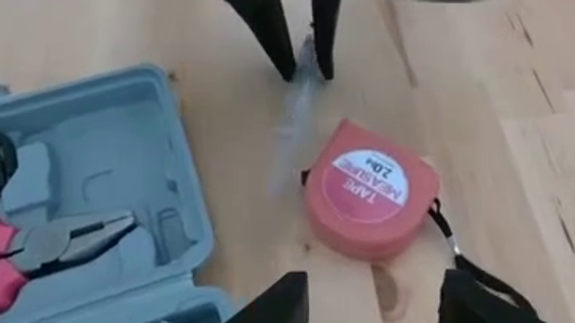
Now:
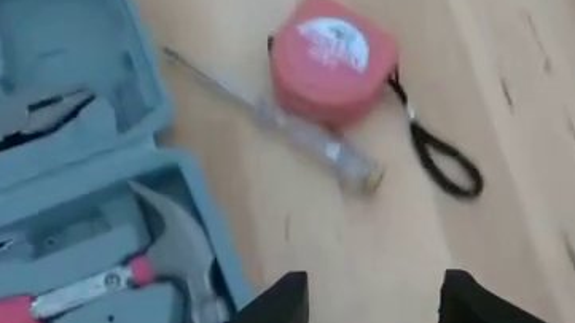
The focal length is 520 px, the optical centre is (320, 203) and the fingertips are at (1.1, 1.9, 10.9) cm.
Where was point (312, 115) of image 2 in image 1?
[351, 253]
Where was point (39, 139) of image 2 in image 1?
[76, 267]
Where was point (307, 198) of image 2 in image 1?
out of view
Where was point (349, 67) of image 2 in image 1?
[388, 201]
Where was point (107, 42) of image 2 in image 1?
[153, 168]
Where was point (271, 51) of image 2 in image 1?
[305, 186]
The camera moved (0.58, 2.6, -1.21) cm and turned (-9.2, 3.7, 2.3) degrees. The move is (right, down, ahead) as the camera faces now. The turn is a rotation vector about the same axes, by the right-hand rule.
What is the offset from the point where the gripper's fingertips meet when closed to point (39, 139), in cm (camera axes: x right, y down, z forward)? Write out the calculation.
Same point in image 1: (76, 267)
Lens distortion: small
With the camera's turn undone = (76, 267) rotated by (9.2, -3.7, -2.3) degrees = (37, 195)
Disparity in y = 195 - 139 = 56 px
Pixels from centre = 195 - 203 = -8 px
Depth = (focal length * move down - pixels from centre * move ahead) / disparity = (520 * 2.6 - (-8) * (-1.21)) / 56 = (1352 - 9.68) / 56 = 1342.32 / 56 = 24.0 cm
Right of the camera ≈ -13.2 cm
Down from the camera ≈ -3.0 cm
Offset = (right, down, depth) - fingertips = (-13.2, -3.0, 24.0) - (1.1, 1.9, 10.9) = (-14.3, -4.9, 13.1) cm
Between the fingers? no
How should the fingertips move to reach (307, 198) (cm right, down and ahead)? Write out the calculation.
Same point in image 1: out of view, so can't triangulate
Depth ≈ 25.2 cm
Right of the camera = (x - centre x) * depth / focal length = (307 - 320) * 25.2 / 520 = -0.6 cm
Down from the camera = (y - centre y) * depth / focal length = (198 - 203) * 25.2 / 520 = -0.2 cm
Offset = (right, down, depth) - fingertips = (-0.6, -0.2, 25.2) - (1.1, 1.9, 10.9) = (-1.7, -2.1, 14.3) cm
Between the fingers? no
